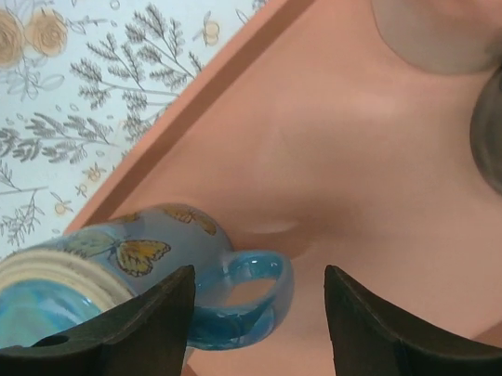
<question>Please say whether the light blue mug at (59, 282) lies to the right of the robot's hand. True or false?</question>
<answer>False.</answer>
<question>Report the depth value at the light blue mug at (59, 282). I need it in cm.</question>
<answer>13.0 cm.</answer>
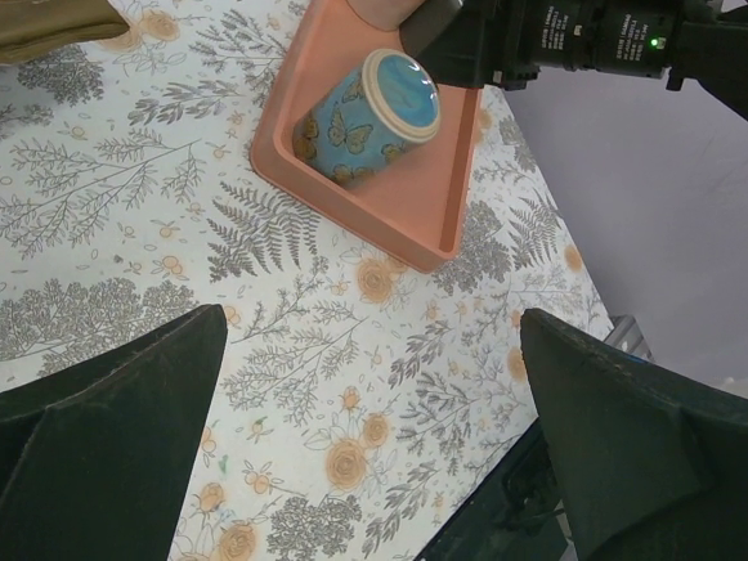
<question>Please say whether the brown pouch at (35, 7) lies to the right of the robot's hand. True or false?</question>
<answer>False.</answer>
<question>Report the depth value at the brown pouch at (35, 7). I need it in cm.</question>
<answer>30.7 cm.</answer>
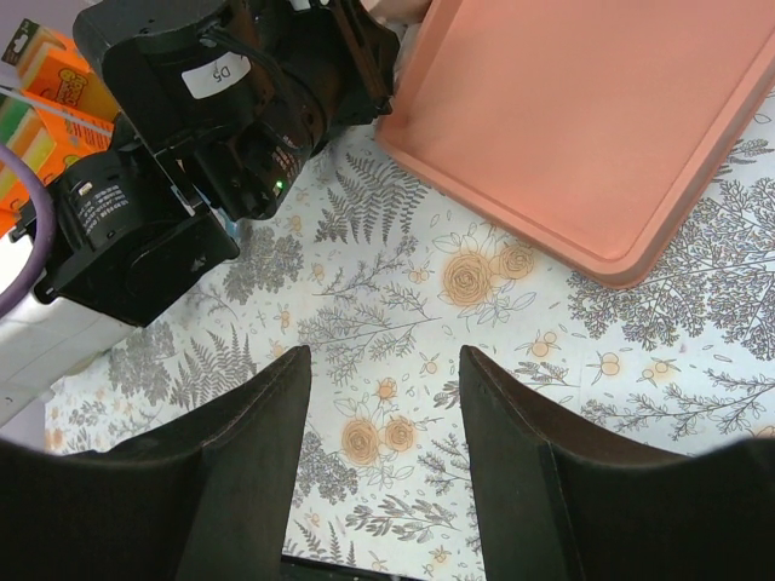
<question>Please say whether the pink tray at (579, 121) lies to the right of the robot's hand. True or false?</question>
<answer>True.</answer>
<question>Report the depth value at the pink tray at (579, 121). I need it in cm.</question>
<answer>32.4 cm.</answer>
